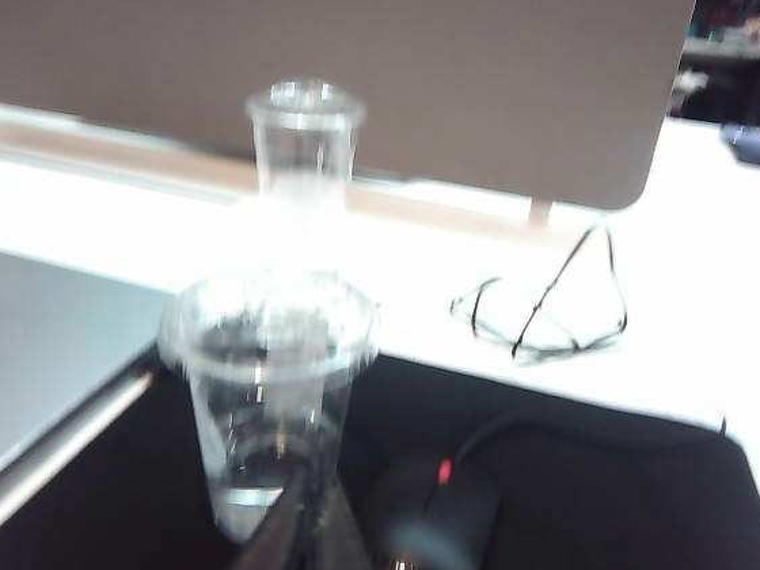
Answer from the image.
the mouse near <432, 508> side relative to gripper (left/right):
Right
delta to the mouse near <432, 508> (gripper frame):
1.3 inches to the right, then 6.4 inches down, then 4.7 inches forward
